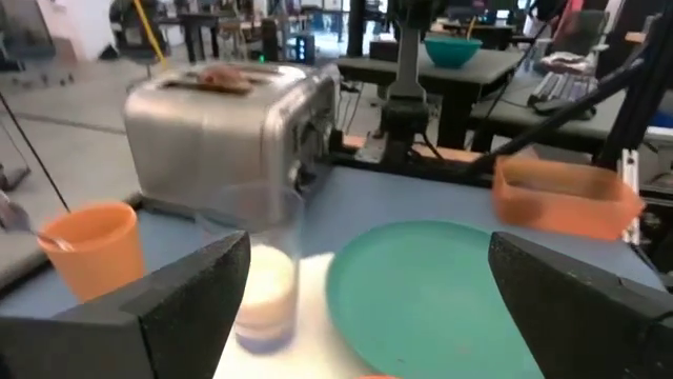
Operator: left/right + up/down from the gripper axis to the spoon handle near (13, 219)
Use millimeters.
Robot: 297 mm to the left, then 68 mm down
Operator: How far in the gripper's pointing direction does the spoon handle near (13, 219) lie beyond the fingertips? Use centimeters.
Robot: 17.1 cm
